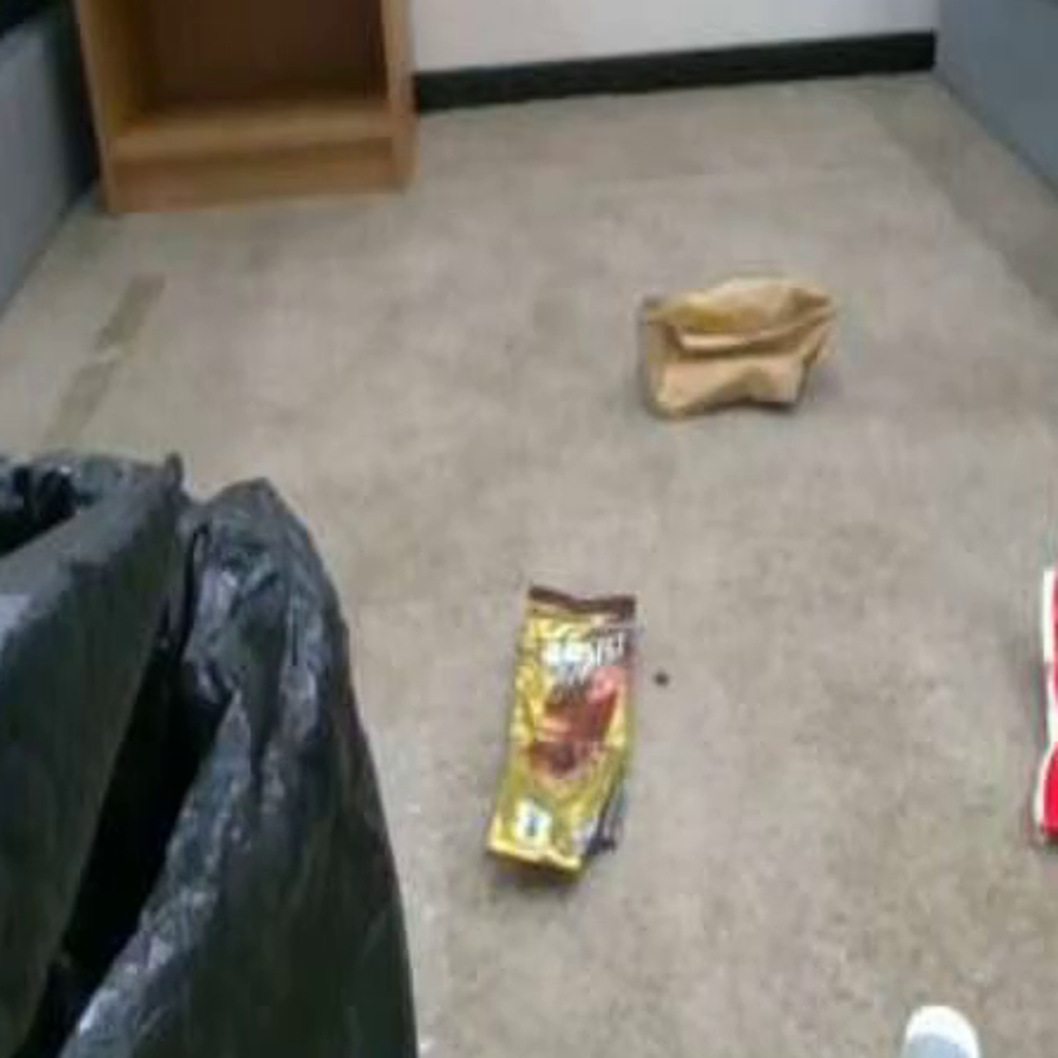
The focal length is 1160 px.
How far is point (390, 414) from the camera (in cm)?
108.2
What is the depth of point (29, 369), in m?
1.189
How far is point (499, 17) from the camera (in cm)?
179.5
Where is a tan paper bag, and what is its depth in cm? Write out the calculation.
Location: (742, 341)
Edges: (644, 353), (830, 335)
Span in the image = sqrt((830 - 644)^2 + (353 - 335)^2) = 187 px
Actual span ≈ 17.0 cm
Distance = focal length * actual span / span in the image = 1160 * 17.0 / 187 = 105.5 cm
